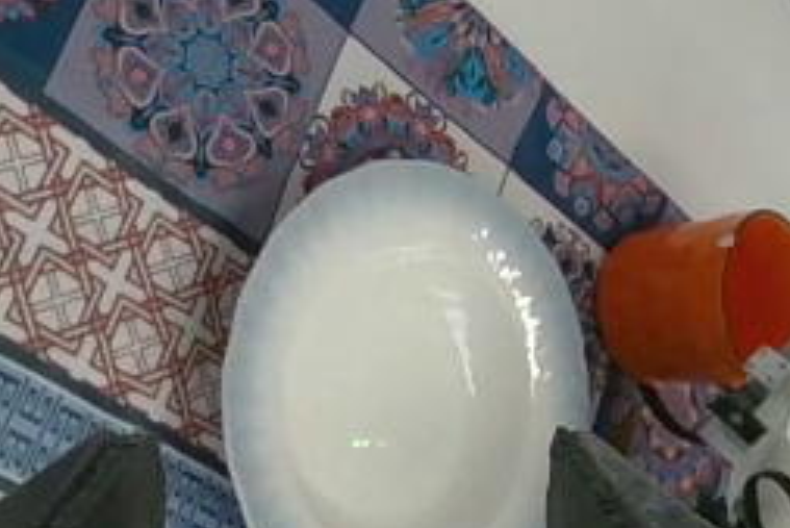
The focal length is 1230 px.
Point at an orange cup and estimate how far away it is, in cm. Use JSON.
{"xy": [704, 295], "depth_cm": 60.7}
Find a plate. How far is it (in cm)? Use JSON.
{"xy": [404, 373], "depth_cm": 56.2}
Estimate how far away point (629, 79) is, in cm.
69.5
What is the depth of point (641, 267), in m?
0.644
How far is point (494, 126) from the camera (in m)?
0.623
